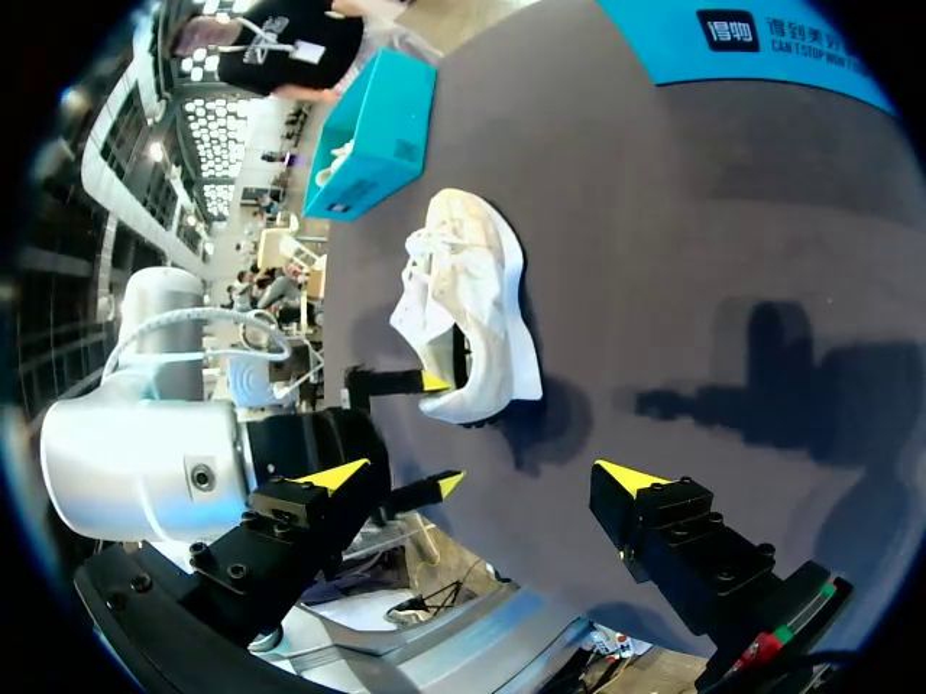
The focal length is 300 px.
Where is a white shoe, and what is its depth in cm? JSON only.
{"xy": [460, 275], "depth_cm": 27.8}
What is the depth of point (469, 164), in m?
0.384
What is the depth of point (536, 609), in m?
0.538
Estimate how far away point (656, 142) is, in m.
0.203
